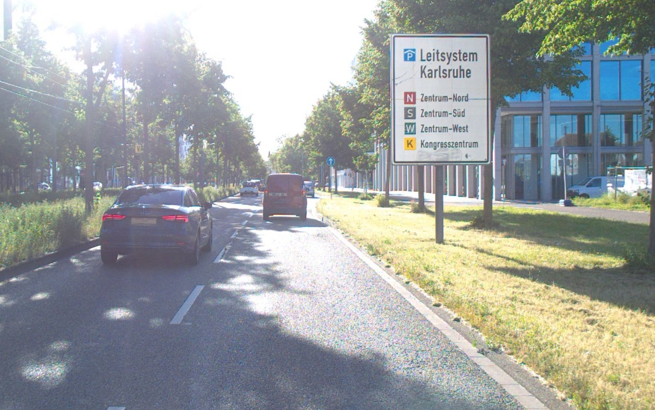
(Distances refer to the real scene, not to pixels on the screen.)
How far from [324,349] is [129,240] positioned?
5.71 meters

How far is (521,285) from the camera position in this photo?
1097 centimetres

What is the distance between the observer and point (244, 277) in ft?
40.5

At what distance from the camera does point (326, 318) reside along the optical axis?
28.7ft

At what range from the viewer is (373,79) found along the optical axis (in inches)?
1210

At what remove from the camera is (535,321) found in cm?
795

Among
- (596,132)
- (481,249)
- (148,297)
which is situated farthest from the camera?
(596,132)

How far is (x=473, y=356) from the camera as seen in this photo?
22.9 feet

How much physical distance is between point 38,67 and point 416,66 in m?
38.7

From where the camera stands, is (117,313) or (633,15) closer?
(117,313)

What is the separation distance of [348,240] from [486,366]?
13.0 metres

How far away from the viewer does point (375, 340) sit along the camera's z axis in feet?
24.8

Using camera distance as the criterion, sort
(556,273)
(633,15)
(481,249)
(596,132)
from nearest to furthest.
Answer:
(633,15) → (556,273) → (481,249) → (596,132)

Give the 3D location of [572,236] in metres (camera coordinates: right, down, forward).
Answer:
(6.65, 0.80, 20.49)

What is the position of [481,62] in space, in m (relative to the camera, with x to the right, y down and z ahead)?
(3.71, -3.27, 17.85)

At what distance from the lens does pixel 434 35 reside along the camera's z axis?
21.3 metres

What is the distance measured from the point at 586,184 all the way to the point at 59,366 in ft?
175

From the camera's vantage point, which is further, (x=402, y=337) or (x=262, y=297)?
(x=262, y=297)

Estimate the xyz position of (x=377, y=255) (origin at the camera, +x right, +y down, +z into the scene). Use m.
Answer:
(1.02, 1.00, 15.38)

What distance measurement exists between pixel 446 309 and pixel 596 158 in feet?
178

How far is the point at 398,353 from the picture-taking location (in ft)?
22.9

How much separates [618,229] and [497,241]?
552 centimetres
